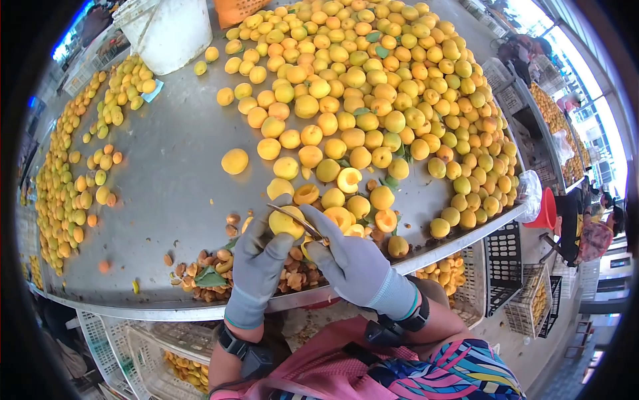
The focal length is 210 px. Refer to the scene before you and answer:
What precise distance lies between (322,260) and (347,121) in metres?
0.30

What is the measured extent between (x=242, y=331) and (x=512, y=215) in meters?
0.71

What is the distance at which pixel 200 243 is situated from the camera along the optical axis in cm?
34.3

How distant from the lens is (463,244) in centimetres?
37.4

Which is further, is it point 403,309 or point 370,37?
point 370,37

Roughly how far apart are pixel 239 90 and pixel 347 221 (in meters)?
0.37

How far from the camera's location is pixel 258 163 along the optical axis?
398 millimetres

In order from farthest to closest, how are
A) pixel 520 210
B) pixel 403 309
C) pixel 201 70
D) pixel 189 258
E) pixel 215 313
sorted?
1. pixel 520 210
2. pixel 201 70
3. pixel 189 258
4. pixel 215 313
5. pixel 403 309

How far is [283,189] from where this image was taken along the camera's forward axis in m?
0.36

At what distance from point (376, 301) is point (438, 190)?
351 mm

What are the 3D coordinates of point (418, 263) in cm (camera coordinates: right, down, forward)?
(16.9, 10.6, 34.9)

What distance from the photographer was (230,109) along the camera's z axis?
40.0cm

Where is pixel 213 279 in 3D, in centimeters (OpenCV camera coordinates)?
(-20.7, 13.0, 31.0)

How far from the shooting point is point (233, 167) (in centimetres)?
34.7

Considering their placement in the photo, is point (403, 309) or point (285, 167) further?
point (285, 167)

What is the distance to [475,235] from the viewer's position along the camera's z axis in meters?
0.39

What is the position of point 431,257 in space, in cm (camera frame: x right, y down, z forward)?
(20.0, 9.8, 35.4)

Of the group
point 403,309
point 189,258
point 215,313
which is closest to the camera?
point 403,309

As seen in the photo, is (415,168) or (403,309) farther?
(415,168)

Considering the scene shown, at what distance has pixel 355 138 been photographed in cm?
39.5

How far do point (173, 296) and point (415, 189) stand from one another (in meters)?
0.59

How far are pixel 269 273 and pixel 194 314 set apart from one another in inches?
8.51

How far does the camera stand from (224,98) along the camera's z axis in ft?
1.22
